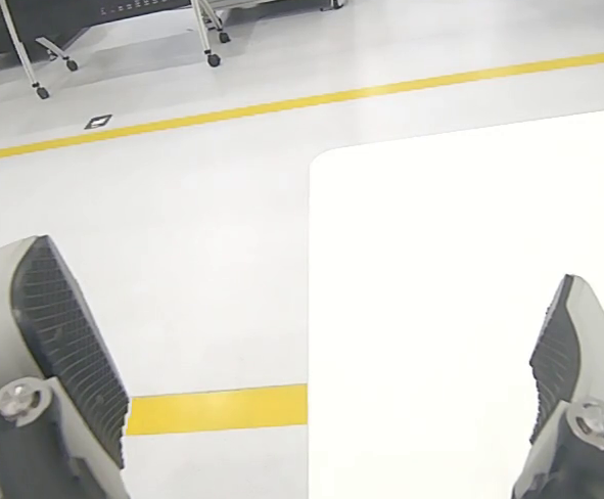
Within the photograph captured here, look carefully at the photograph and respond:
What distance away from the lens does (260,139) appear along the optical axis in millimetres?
2069

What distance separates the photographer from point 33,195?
7.029 ft

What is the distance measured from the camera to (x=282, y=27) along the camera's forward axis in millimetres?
2999

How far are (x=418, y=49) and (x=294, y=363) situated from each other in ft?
6.064

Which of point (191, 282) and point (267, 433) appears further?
point (191, 282)

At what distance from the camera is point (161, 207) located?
1871 mm

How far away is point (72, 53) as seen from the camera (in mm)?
3449

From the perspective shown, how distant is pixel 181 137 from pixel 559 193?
79.35 inches

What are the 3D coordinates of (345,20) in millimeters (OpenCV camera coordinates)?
(261, -1354, 2876)

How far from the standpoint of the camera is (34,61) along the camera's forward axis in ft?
11.486

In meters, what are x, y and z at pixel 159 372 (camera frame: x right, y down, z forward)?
(-0.379, 0.329, 1.313)

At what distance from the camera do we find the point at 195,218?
5.811 feet

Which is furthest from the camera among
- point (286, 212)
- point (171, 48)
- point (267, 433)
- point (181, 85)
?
point (171, 48)

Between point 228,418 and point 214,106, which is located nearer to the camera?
point 228,418

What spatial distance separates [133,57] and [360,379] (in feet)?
10.817

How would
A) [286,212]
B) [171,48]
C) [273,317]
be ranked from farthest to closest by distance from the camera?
[171,48] → [286,212] → [273,317]

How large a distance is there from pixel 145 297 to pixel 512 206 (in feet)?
4.364

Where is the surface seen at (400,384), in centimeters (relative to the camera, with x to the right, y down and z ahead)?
(6.4, 8.8, 31.2)

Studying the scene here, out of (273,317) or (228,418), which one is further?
(273,317)

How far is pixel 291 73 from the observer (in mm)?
2496

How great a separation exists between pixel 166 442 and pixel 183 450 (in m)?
0.053

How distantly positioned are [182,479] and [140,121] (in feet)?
6.119

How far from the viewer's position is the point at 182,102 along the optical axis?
2504 millimetres
